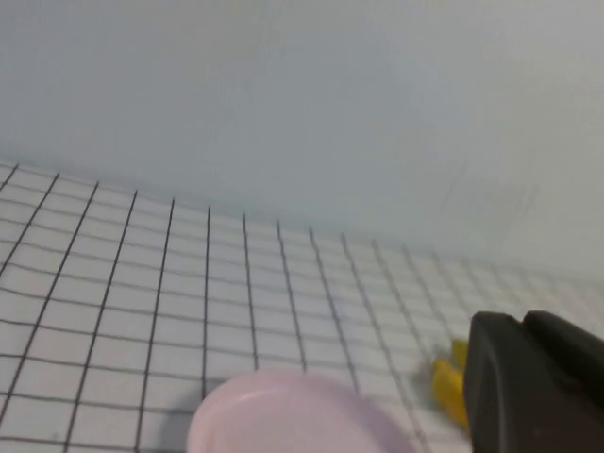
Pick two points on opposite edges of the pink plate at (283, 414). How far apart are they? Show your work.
Actual size ≈ 15.7 cm
Edges: (196, 411), (382, 411)
Apparent size = 382 − 196 = 186 px
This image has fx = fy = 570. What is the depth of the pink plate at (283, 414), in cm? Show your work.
Distance = focal length × actual size ÷ apparent size = 570 × 15.7 ÷ 186 = 48.1 cm
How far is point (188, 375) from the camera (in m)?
0.484
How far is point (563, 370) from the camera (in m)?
0.076
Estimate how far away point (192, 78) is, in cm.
64.7
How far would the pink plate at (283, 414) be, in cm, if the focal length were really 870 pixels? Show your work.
Distance = focal length × actual size ÷ apparent size = 870 × 15.7 ÷ 186 = 73.4 cm
